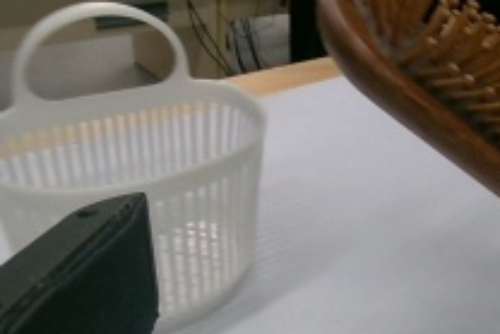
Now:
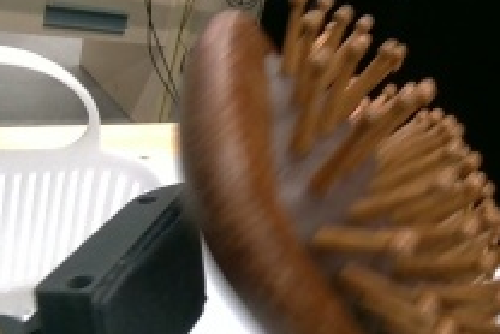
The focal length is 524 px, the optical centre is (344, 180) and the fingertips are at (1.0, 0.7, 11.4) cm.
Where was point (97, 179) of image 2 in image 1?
[193, 108]
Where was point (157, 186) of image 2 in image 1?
[246, 101]
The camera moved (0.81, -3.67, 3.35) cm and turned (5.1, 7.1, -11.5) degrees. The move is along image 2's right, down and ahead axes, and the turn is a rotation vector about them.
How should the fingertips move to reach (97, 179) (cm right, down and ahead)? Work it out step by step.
In image 1: (193, 108)
Lens distortion: small
Corrected for the turn = (193, 108) rotated by (-5.1, -7.1, 11.5) degrees = (136, 117)
Disparity in y = 117 - 179 = -62 px
Pixels from centre = 117 - 180 = -63 px
Depth = (focal length · move down - pixels from centre · move ahead) / disparity = (524 · (-3.67) - (-63) · 3.35) / (-62) = (-1923.08 - (-211.05)) / (-62) = -1712.03 / (-62) = 27.6 cm
Right of the camera = (x - centre x) · depth / focal length = (97 - 344) · 27.6 / 524 = -13.0 cm
Down from the camera = (y - centre y) · depth / focal length = (179 - 180) · 27.6 / 524 = -0.1 cm
Offset = (right, down, depth) - fingertips = (-13.0, -0.1, 27.6) - (1.0, 0.7, 11.4) = (-14.0, -0.8, 16.2) cm
Between the fingers? no
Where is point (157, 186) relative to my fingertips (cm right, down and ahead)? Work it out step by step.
In image 1: (246, 101)
Lens distortion: small
Corrected for the turn = (246, 101) rotated by (-5.1, -7.1, 11.5) degrees = (192, 122)
Disparity in y = 122 - 186 = -64 px
Pixels from centre = 122 - 180 = -58 px
Depth = (focal length · move down - pixels from centre · move ahead) / disparity = (524 · (-3.67) - (-58) · 3.35) / (-64) = (-1923.08 - (-194.3)) / (-64) = -1728.78 / (-64) = 27.0 cm
Right of the camera = (x - centre x) · depth / focal length = (157 - 344) · 27.0 / 524 = -9.6 cm
Down from the camera = (y - centre y) · depth / focal length = (186 - 180) · 27.0 / 524 = 0.3 cm
Offset = (right, down, depth) - fingertips = (-9.6, 0.3, 27.0) - (1.0, 0.7, 11.4) = (-10.6, -0.4, 15.6) cm
Between the fingers? no
